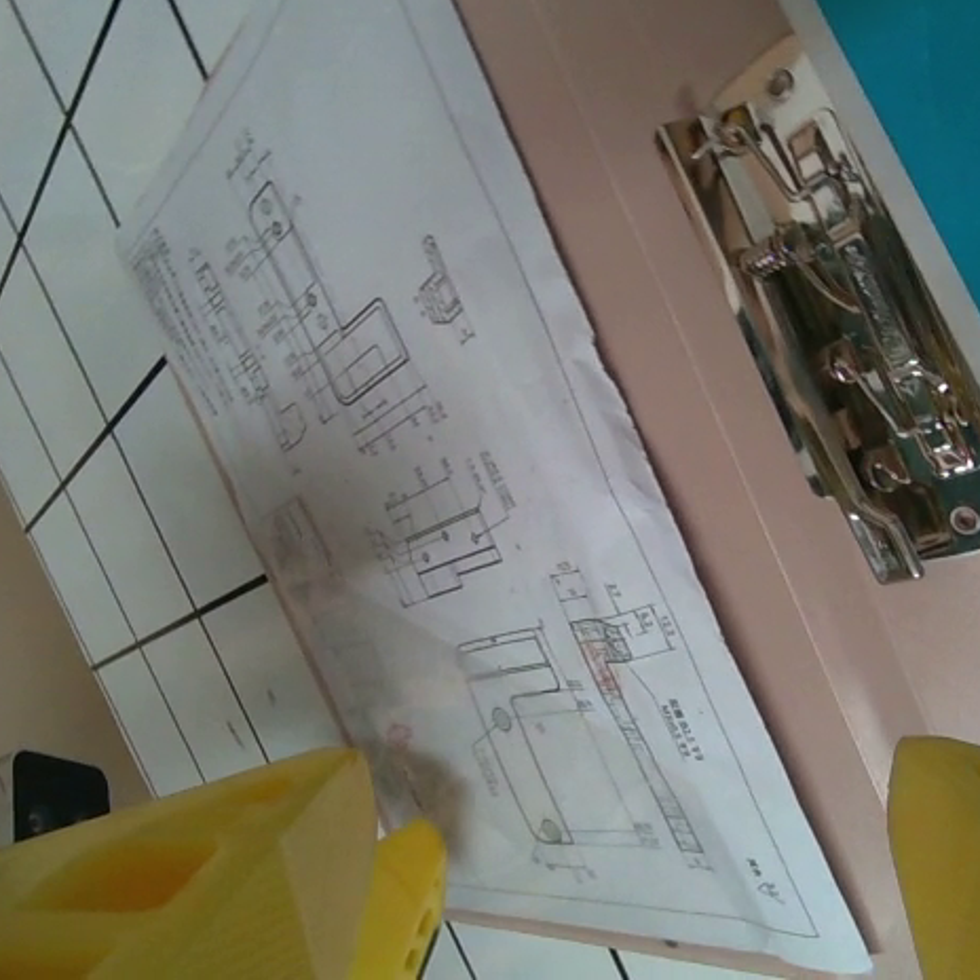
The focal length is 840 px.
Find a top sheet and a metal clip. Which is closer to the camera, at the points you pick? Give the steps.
Top sheet: at (341, 250), depth: about 24.8 cm
Metal clip: at (856, 355), depth: about 15.9 cm
Comparison: 15.9 < 24.8
Answer: metal clip
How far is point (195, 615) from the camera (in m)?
0.41
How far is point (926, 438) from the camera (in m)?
0.15
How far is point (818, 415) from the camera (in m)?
0.17
